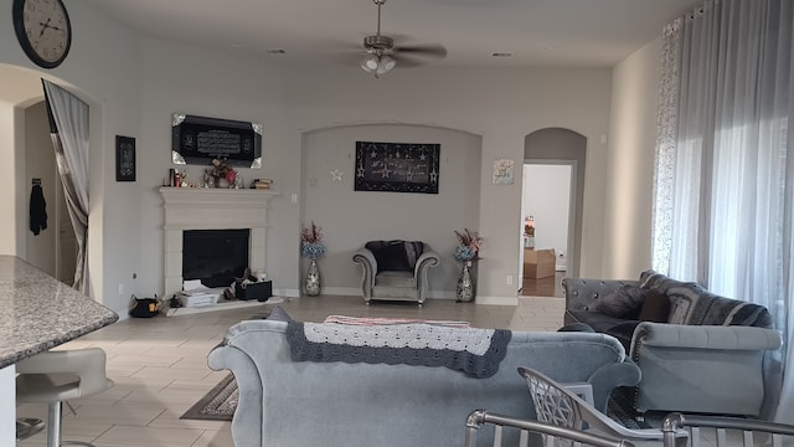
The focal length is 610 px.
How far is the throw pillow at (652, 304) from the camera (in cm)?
481.6
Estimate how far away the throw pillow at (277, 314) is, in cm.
314.3
